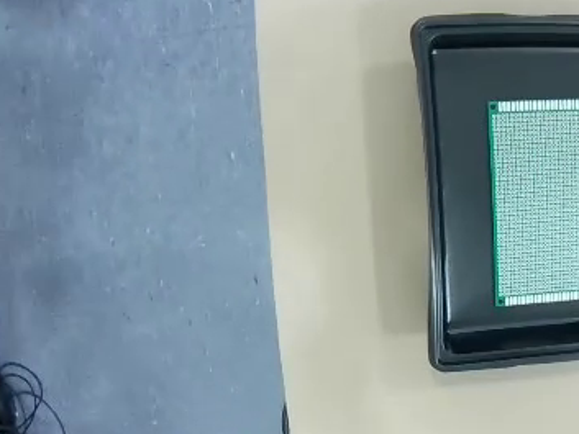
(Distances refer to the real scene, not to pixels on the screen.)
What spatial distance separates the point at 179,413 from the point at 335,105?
1.201 meters

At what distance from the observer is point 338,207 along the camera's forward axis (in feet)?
1.092

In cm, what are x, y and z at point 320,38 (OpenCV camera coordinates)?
(1.5, -9.9, 31.8)

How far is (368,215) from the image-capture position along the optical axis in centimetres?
33.2

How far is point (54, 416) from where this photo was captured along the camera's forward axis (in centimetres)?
141.8

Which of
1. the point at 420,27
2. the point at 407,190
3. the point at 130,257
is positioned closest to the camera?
the point at 420,27

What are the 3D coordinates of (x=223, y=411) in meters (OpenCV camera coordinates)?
(-0.163, 0.456, 1.343)

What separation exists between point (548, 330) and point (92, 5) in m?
1.200

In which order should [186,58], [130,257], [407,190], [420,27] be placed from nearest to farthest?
[420,27] < [407,190] < [186,58] < [130,257]

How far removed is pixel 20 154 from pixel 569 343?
50.92 inches

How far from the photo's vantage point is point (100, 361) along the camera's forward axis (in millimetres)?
1364

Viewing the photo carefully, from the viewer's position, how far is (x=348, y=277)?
339 mm

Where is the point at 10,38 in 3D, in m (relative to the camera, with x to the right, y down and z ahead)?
(-0.663, -0.431, 1.252)

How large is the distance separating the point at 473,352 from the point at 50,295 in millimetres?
1251

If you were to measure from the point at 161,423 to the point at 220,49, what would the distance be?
2.893 ft

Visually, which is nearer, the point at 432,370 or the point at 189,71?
the point at 432,370

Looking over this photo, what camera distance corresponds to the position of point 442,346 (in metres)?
0.309

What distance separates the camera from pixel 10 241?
134.1cm

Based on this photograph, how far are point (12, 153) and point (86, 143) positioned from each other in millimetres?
206

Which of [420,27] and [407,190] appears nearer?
[420,27]

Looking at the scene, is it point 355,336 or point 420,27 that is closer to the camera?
point 420,27

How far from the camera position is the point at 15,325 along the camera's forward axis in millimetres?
1383

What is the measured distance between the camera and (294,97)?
1.068ft
